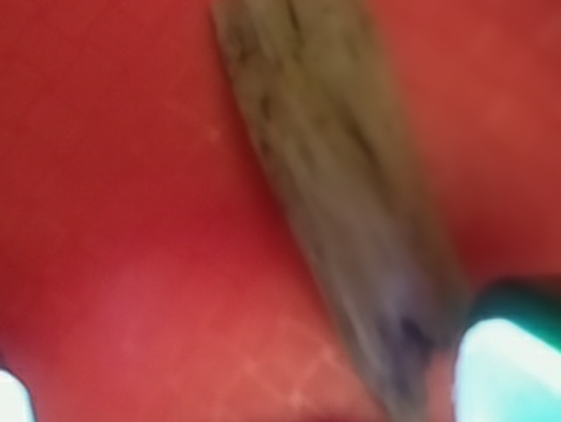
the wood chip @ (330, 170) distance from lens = 3.0 inches.
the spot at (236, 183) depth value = 3.4 inches.
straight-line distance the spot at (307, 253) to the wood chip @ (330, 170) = 0.4 inches.
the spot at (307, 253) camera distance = 3.0 inches.
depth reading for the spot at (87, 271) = 3.4 inches.
